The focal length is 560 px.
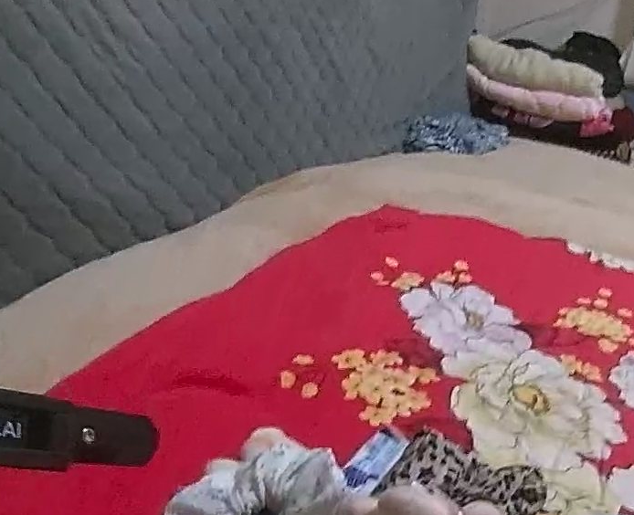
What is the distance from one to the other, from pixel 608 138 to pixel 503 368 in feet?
5.631

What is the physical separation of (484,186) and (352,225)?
0.441 m

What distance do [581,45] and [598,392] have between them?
8.527 feet

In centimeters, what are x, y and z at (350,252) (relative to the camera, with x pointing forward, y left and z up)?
(69.3, -4.0, 0.6)

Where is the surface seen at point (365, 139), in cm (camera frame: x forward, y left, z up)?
(133.7, -10.7, 28.7)

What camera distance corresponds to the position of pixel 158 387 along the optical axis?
0.427 metres

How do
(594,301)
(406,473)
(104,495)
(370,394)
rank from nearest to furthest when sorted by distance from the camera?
(406,473) < (104,495) < (370,394) < (594,301)

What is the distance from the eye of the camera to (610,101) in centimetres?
222.5

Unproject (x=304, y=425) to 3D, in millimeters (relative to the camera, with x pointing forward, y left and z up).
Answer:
(392, 10, -119)

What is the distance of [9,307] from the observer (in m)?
0.582

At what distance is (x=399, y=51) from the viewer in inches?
56.50

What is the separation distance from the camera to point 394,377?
17.74 inches

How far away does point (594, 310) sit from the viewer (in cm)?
59.0

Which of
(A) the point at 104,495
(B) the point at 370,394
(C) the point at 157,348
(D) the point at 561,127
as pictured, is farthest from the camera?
(D) the point at 561,127

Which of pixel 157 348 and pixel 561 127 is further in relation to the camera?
pixel 561 127

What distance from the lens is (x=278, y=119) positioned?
3.436ft

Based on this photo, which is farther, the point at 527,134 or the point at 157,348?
the point at 527,134

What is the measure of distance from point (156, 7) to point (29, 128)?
274 mm

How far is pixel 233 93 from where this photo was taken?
93.4cm

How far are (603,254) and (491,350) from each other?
0.337 metres

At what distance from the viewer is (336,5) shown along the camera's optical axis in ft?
3.843

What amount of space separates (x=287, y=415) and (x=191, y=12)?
2.255 feet

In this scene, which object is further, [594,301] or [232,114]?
[232,114]
